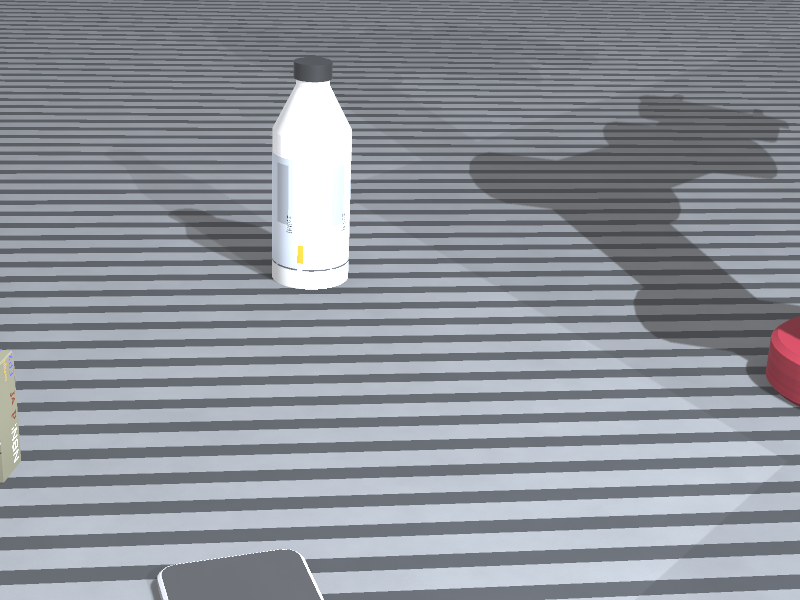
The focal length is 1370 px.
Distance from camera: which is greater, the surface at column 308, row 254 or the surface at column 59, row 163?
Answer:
The surface at column 59, row 163
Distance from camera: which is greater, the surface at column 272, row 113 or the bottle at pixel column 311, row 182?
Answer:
The surface at column 272, row 113
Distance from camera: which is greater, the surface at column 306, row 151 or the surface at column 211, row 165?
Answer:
The surface at column 211, row 165
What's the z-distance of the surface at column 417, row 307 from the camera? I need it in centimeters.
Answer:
106.1 cm
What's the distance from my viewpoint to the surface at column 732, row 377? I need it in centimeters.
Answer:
96.3 cm
